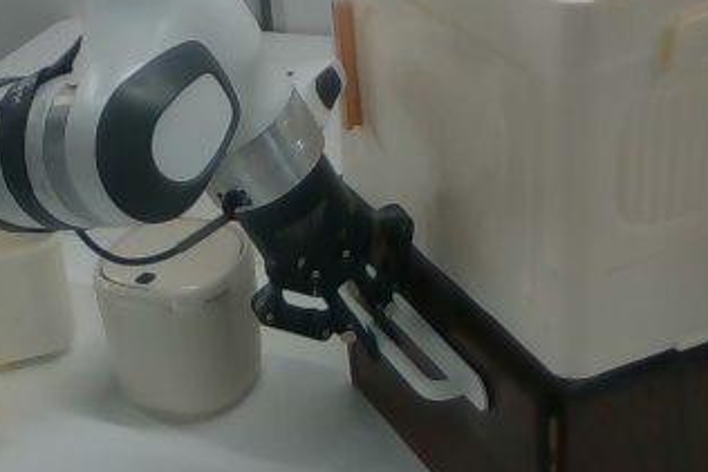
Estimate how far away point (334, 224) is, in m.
0.910
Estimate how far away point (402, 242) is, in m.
0.957
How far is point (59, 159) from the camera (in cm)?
78.4
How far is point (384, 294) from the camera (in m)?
0.982
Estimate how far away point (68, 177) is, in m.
0.784
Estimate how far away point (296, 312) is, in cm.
97.6
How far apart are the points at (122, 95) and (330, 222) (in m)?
0.200
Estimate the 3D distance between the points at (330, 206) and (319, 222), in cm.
1.3
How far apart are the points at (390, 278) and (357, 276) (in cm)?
2.9
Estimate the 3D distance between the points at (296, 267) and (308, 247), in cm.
3.9
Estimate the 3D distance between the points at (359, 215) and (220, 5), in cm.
19.6
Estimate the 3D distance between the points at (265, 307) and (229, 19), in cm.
22.4
